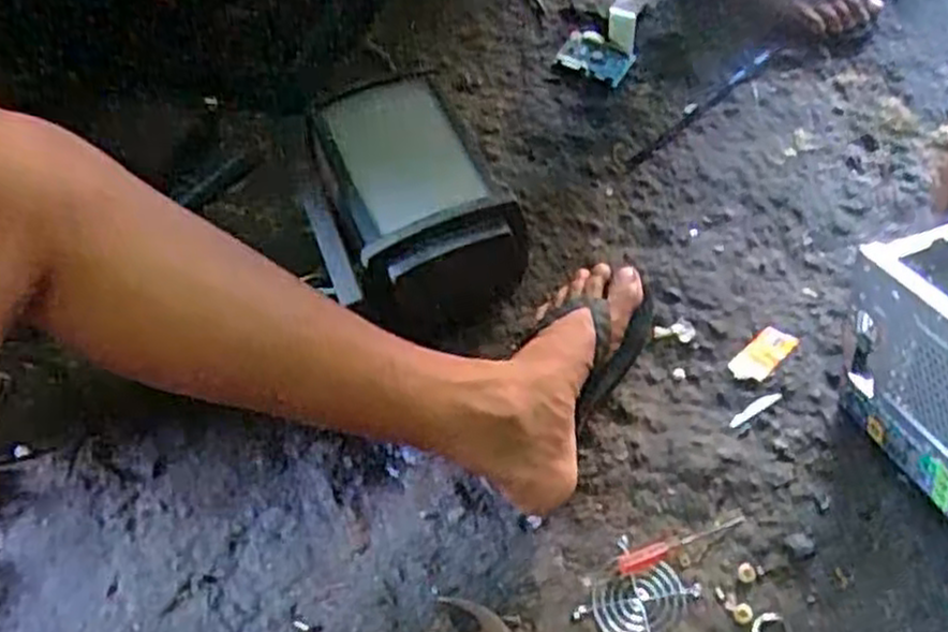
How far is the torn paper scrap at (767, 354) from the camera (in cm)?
79.5
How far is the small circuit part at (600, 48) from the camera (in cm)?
98.3
